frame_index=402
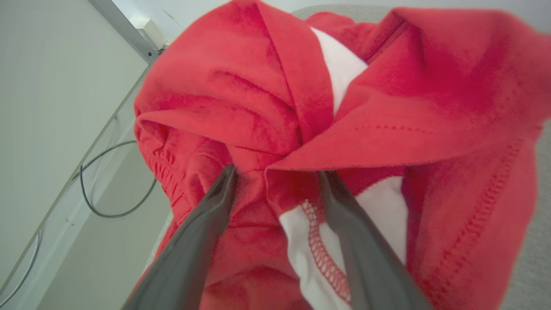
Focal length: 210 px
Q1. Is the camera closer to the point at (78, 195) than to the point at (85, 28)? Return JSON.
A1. {"estimate": false}

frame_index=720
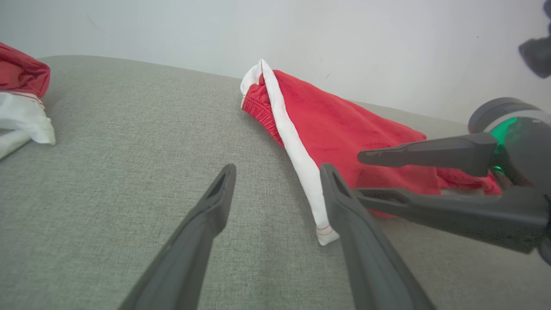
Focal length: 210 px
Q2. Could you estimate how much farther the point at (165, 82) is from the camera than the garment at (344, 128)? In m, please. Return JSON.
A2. {"estimate_m": 0.061}

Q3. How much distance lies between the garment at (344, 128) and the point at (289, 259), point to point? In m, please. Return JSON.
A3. {"estimate_m": 0.163}

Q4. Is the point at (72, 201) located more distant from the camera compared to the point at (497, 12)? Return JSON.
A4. {"estimate": false}

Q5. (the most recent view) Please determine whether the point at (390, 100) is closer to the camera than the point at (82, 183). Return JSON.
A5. {"estimate": false}

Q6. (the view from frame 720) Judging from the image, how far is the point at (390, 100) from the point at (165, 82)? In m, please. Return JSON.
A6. {"estimate_m": 0.638}

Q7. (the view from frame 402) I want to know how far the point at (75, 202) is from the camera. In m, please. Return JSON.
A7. {"estimate_m": 0.539}

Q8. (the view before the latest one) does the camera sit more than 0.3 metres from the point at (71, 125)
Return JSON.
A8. {"estimate": true}

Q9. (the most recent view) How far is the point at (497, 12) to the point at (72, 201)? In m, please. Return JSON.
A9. {"estimate_m": 0.952}

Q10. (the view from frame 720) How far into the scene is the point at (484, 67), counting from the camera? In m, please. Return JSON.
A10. {"estimate_m": 0.610}

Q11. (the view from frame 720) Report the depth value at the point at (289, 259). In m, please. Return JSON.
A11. {"estimate_m": 0.156}

